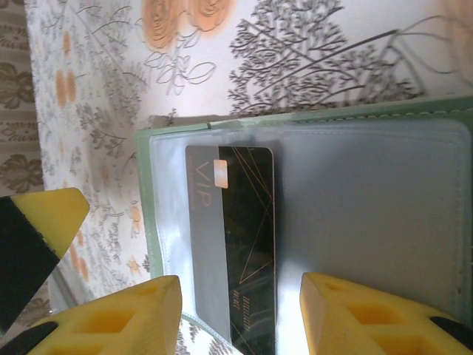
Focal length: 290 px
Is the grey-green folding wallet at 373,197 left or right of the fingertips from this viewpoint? Right
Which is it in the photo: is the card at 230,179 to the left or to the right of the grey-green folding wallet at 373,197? Left
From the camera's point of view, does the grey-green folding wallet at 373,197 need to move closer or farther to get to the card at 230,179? Farther
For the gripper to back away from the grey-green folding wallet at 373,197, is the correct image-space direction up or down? Down
